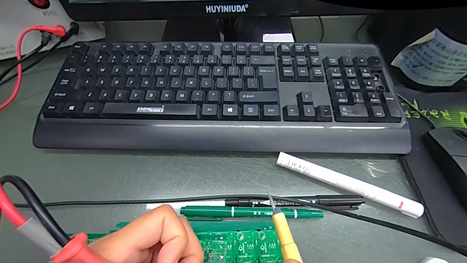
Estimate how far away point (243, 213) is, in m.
0.192
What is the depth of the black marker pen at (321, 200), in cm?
20.3
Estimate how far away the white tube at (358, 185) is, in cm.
21.0
